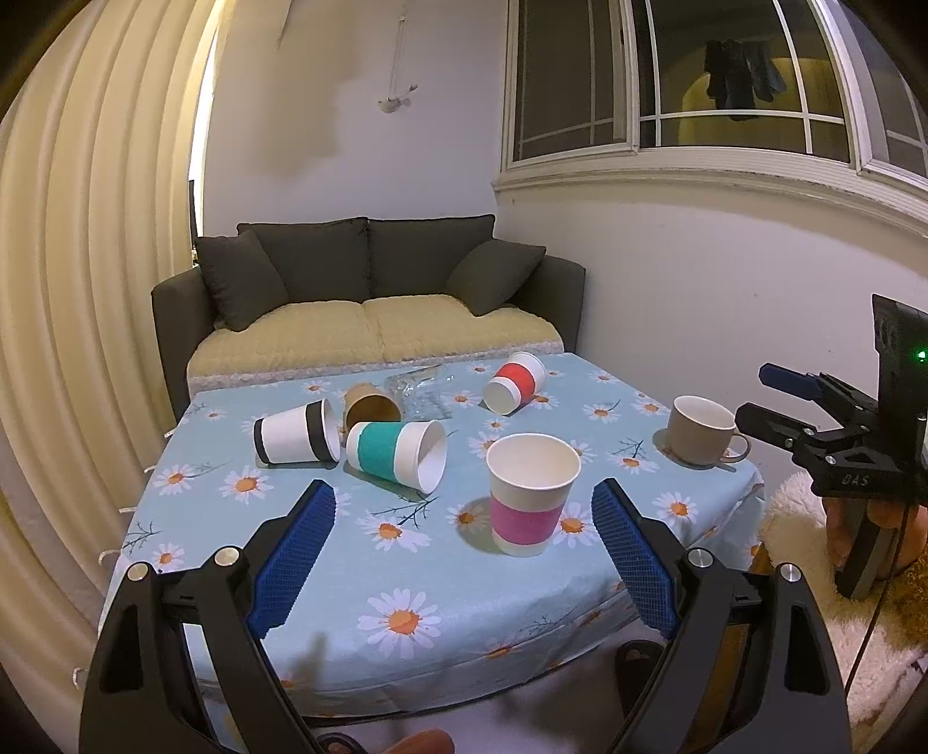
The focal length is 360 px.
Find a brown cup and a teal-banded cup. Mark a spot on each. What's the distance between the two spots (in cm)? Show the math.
Brown cup: pixel (365, 401), depth ≈ 41.3 cm
Teal-banded cup: pixel (407, 454), depth ≈ 33.2 cm
Gap across the image ≈ 7.9 cm
Depth gap = 41.3 - 33.2 = 8.1 cm
Total distance = √(gap across the image² + depth gap²) = √(7.9² + 8.1²) = 11.3 cm
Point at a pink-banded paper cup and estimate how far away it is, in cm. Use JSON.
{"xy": [533, 470], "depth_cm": 28.0}
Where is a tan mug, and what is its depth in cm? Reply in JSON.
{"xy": [700, 428], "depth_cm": 37.7}
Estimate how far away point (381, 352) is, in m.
0.94
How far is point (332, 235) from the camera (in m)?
1.24
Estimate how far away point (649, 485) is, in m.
0.38
